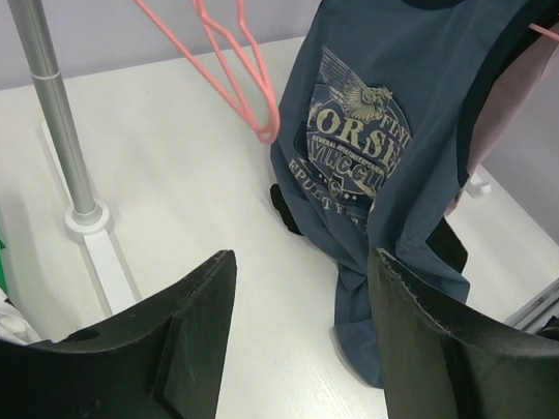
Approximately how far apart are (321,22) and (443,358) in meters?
0.56

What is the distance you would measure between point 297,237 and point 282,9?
512mm

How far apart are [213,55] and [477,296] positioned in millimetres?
650

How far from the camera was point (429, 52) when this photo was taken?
0.43 m

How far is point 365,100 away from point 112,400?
0.51 metres

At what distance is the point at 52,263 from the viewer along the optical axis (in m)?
0.52

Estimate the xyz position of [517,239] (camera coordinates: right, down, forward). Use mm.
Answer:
(423, 53, 696)

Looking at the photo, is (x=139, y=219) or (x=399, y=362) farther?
(x=139, y=219)

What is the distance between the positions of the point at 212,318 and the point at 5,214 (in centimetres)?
55.3

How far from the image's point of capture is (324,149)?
566 mm

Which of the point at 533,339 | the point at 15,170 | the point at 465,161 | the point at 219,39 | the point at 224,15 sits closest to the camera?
the point at 533,339

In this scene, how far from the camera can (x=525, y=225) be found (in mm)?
719

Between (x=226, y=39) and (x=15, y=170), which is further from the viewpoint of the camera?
(x=226, y=39)

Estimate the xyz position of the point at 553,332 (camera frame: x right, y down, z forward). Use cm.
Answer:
(32.2, 14.5, 45.7)

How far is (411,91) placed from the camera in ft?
1.52

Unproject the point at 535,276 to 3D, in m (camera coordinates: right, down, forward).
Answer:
(0.434, 0.114, 0.659)

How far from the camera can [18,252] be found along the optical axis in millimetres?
521

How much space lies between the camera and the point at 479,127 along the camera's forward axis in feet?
1.88

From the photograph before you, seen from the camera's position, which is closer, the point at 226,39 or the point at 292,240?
the point at 292,240

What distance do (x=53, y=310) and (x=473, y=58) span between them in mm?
542

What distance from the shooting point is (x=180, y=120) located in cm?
69.7

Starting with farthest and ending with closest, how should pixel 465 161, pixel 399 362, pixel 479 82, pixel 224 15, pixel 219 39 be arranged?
pixel 219 39 > pixel 224 15 > pixel 465 161 > pixel 479 82 > pixel 399 362

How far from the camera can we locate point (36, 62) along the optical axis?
1.110 feet
